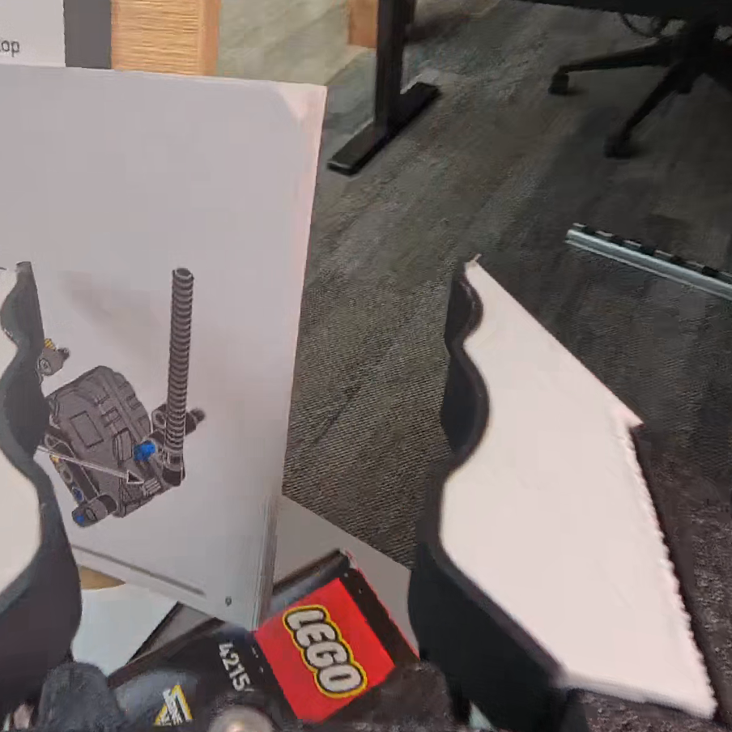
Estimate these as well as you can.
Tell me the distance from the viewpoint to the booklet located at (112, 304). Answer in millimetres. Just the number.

140

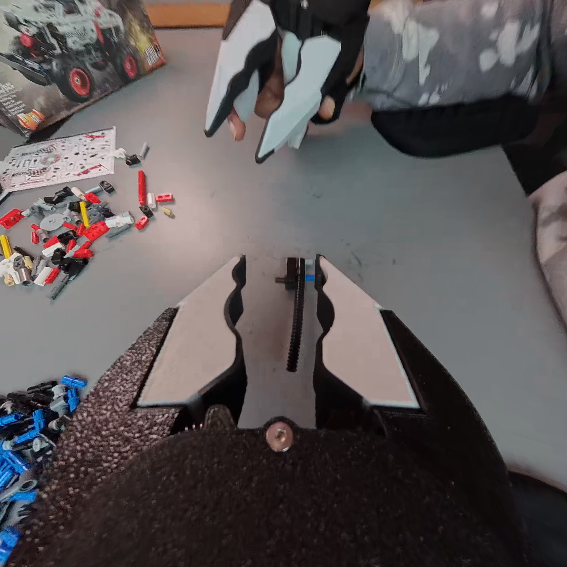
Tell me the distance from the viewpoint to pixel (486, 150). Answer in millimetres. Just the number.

275

